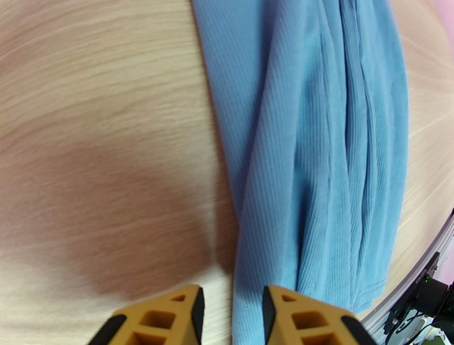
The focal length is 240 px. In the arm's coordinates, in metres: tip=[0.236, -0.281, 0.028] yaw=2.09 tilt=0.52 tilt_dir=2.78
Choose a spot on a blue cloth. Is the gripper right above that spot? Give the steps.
Blue cloth: at (308, 80)
Where the gripper would land: (216, 271)
Offset right in the picture ≈ 0.045 m
Offset up in the picture ≈ 0.092 m
Picture right, in the arm's axes = (cos(yaw), sin(yaw)) = (cos(2.09), sin(2.09)) = (-0.496, 0.868)
Picture up, in the arm's axes = (-sin(yaw), cos(yaw)) = (-0.868, -0.496)
Move = offset right * picture right + offset up * picture up = 0.045 * (-0.496, 0.868) + 0.092 * (-0.868, -0.496) = (-0.102, -0.007) m
Target = tip + move = (0.236, -0.281) + (-0.102, -0.007) = (0.134, -0.288) m
Distance to move = sqrt((-0.102)^2 + (-0.007)^2) = 0.102 m
Lined up (within 0.02 m)? 0.102 >= 0.02, so no
